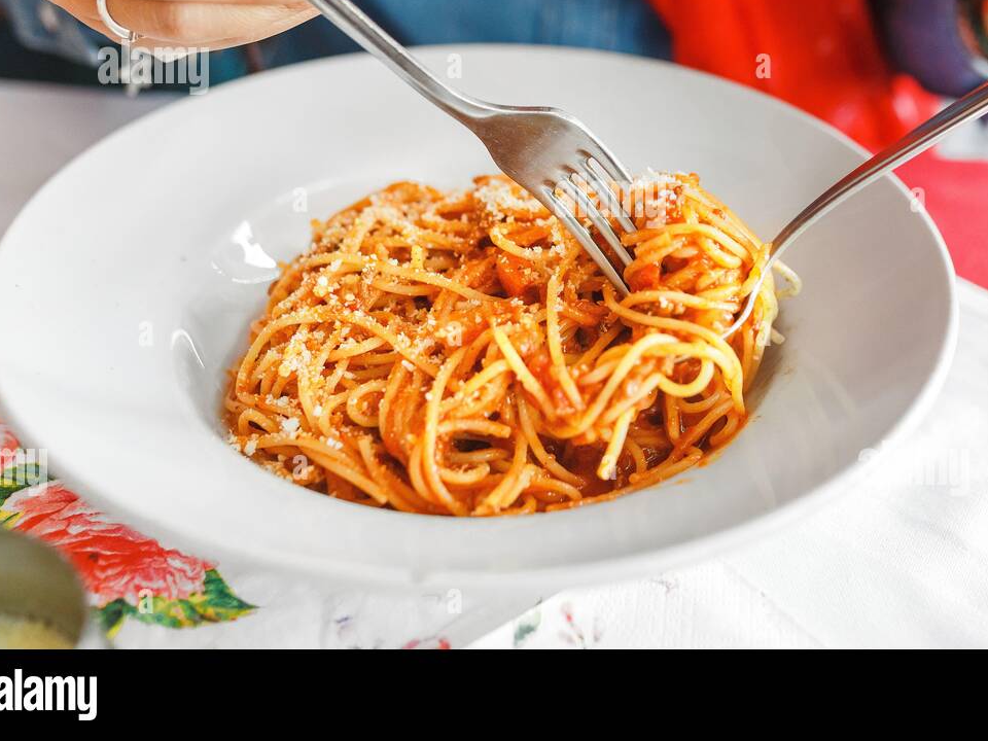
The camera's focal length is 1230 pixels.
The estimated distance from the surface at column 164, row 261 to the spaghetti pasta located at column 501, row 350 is 10.5 cm.
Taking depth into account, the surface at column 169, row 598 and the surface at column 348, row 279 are 9.7 cm apart.
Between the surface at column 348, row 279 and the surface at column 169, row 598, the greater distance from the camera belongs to the surface at column 348, row 279.
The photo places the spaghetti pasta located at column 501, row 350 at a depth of 31.0 cm.
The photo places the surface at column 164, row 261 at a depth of 34.5 cm.
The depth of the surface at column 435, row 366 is 31.8 cm.
